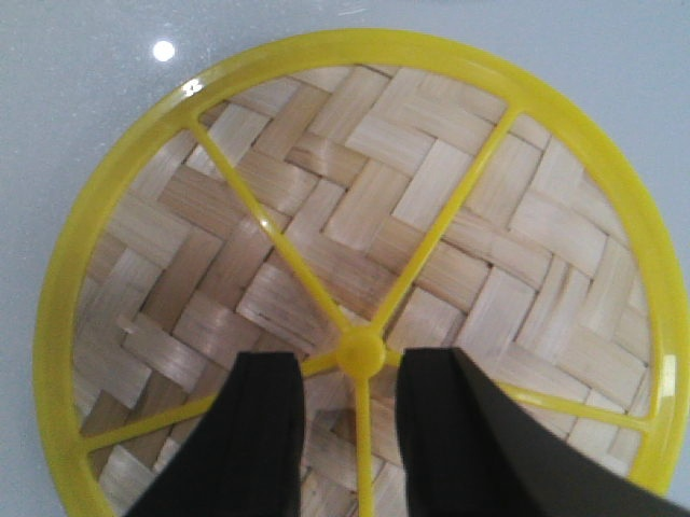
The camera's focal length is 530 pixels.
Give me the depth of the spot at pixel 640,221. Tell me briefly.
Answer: Approximately 18.1 centimeters.
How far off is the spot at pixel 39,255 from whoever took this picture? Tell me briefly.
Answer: Around 20.1 centimeters.
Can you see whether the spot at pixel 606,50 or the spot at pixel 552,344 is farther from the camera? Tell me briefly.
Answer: My answer is the spot at pixel 606,50.
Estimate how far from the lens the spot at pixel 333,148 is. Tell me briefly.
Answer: It's roughly 17.6 centimeters from the lens.
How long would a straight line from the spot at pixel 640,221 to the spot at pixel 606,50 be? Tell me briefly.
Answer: roughly 7.5 centimeters
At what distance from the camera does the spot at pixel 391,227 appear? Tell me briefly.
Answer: The spot at pixel 391,227 sits about 16.6 centimeters away.
